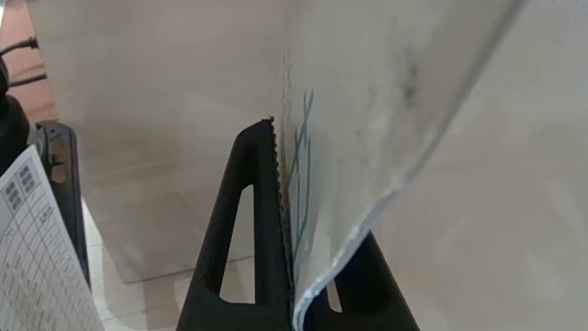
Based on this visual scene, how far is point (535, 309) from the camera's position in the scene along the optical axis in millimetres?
369

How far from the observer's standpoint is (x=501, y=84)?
32.3cm

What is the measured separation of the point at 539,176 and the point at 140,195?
0.76 meters

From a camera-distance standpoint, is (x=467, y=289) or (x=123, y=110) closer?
(x=467, y=289)

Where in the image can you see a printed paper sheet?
(20, 269)

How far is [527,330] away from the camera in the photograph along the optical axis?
386mm

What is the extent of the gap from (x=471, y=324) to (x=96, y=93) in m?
0.60

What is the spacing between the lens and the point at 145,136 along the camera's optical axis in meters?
0.88

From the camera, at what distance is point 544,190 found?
1.062 feet

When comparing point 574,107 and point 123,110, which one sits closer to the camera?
point 574,107

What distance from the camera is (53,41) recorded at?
0.72m

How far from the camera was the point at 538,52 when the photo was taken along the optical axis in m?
0.29

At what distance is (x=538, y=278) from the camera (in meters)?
0.36

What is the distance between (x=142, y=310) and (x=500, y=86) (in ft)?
3.11

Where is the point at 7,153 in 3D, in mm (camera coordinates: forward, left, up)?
(485, 271, 11)

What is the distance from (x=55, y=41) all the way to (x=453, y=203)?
57.5cm

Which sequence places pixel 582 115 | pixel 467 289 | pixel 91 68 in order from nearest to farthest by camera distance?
1. pixel 582 115
2. pixel 467 289
3. pixel 91 68

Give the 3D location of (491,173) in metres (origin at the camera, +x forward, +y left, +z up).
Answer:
(0.366, -0.124, -0.005)
